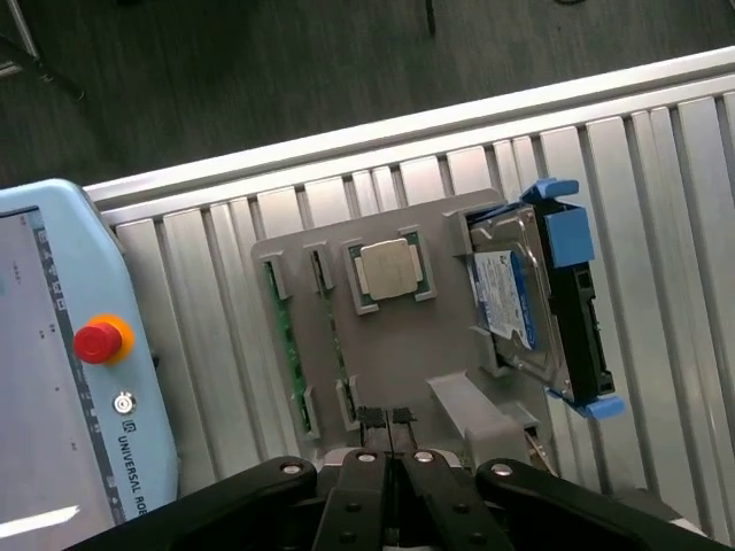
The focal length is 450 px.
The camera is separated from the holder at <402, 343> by 36.9 cm.
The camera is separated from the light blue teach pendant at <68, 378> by 33.9 cm.
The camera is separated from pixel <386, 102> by 121.5 cm.
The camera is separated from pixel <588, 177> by 38.1 cm.
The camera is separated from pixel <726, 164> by 37.9 cm.
